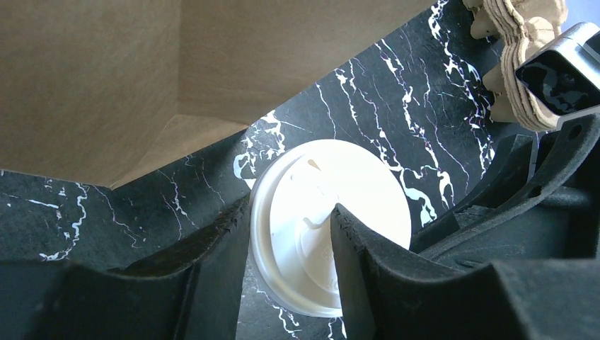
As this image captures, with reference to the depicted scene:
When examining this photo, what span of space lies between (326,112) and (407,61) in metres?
0.125

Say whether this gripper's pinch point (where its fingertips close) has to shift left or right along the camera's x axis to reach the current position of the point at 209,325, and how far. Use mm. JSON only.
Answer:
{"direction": "left", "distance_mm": 19}

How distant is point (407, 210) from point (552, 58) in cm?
12.2

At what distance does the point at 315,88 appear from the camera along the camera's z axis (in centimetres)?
29.3

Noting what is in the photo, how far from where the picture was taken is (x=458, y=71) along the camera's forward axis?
1.207 ft

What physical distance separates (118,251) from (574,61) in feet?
1.002

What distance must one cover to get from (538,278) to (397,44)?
353 mm

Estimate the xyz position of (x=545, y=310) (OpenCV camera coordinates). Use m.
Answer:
(0.025, 0.014, 0.030)

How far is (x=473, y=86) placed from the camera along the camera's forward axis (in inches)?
14.70

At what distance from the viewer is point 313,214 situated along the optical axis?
14.2cm

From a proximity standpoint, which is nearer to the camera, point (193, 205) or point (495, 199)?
point (495, 199)

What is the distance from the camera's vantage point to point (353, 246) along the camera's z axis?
92 millimetres

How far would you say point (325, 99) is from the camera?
295 mm

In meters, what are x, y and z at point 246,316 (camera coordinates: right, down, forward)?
(-0.038, 0.115, 0.243)

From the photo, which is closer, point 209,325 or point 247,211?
point 209,325

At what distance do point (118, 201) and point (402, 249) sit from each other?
20.7 centimetres

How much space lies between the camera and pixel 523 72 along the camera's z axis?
0.192 metres

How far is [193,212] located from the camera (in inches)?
9.39

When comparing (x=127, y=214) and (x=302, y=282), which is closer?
(x=302, y=282)

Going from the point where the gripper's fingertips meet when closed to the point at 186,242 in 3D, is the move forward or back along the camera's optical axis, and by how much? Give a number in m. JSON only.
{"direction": "back", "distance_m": 0.056}

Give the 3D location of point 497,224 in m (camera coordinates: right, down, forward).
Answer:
(0.096, 0.024, 0.142)

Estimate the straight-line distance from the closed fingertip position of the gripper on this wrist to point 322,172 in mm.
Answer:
24

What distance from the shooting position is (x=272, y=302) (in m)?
0.251

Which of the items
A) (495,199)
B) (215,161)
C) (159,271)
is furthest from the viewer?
(215,161)

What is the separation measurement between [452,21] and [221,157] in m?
0.334

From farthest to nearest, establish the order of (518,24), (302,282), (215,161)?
(518,24) → (215,161) → (302,282)

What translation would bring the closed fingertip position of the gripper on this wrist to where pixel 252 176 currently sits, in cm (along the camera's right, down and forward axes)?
(-3.3, -1.5, 11.0)
